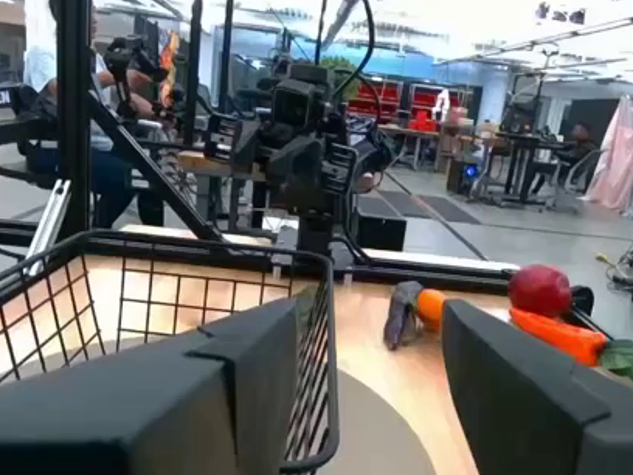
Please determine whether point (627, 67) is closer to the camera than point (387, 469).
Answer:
nope
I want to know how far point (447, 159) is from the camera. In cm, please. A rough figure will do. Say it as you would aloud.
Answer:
five hundred seventeen centimetres
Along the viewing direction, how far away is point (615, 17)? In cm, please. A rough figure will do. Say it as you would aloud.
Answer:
four hundred sixty-four centimetres
